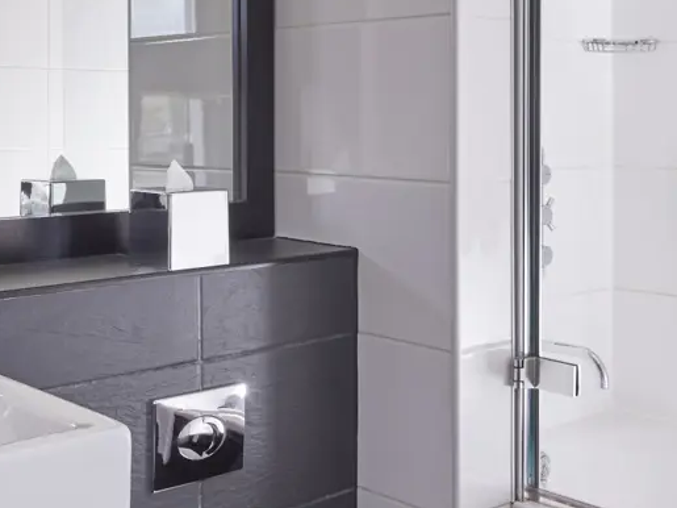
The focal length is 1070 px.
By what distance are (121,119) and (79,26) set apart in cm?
18

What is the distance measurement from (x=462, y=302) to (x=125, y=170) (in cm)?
67

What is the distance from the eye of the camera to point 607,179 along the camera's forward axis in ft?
6.10

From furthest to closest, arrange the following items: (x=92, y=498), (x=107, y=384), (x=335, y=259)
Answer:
(x=335, y=259), (x=107, y=384), (x=92, y=498)

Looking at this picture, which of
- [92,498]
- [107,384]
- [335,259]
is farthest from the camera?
[335,259]

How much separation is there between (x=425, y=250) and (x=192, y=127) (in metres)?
0.54

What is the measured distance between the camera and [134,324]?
167 centimetres

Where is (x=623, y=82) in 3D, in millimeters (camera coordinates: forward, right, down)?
(1829, 492, -296)

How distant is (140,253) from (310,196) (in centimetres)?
35

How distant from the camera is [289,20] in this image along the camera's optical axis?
2.10m

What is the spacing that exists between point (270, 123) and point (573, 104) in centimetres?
61

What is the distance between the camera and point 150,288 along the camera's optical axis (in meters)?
1.68

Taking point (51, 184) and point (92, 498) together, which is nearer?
point (92, 498)

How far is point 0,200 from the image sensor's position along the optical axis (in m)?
1.81

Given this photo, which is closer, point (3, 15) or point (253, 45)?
point (3, 15)

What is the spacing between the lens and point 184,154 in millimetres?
2066

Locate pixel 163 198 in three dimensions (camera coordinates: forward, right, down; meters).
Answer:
(1.97, -0.32, -0.10)

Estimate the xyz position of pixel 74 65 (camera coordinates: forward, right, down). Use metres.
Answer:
(1.88, -0.47, -0.33)

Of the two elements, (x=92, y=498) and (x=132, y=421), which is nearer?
(x=92, y=498)

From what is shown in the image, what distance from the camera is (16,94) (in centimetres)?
180

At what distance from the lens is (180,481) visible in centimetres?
175

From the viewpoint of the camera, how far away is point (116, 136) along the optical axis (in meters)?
1.96

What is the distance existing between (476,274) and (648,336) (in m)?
0.31
